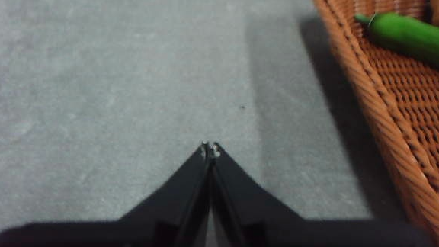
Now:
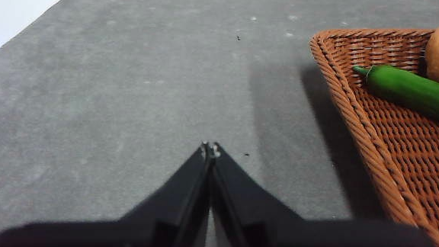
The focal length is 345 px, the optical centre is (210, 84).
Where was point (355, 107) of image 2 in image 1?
[358, 54]
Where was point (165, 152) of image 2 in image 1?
[158, 106]
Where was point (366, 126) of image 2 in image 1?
[370, 73]
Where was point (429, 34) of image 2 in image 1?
out of view
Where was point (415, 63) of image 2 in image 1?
[420, 10]
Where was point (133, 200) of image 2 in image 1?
[125, 154]
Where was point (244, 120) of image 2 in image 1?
[240, 72]
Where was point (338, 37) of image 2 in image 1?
out of view
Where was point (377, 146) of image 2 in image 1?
[381, 93]
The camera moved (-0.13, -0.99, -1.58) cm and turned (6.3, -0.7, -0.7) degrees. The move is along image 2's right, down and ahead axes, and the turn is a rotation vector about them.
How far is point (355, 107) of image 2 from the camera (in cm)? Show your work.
In image 1: (358, 54)
Lens distortion: small
Without the rotation = (358, 54) rotated by (-6.3, 0.7, 0.7) degrees = (363, 94)
Parallax in y = 94 - 107 = -13 px
Pixels from centre = 94 - 84 = 10 px
Depth = (focal length * move down - pixels from centre * move ahead) / parallax = (345 * (-0.99) - 10 * (-1.58)) / (-13) = (-341.55 - (-15.8)) / (-13) = -325.75 / (-13) = 25.1 cm
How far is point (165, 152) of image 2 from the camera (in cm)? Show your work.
In image 1: (158, 106)
Lens distortion: small
Without the rotation = (158, 106) rotated by (-6.3, 0.7, 0.7) degrees = (161, 144)
Parallax in y = 144 - 152 = -8 px, too small to triangulate
Depth by eye: about 30.4 cm
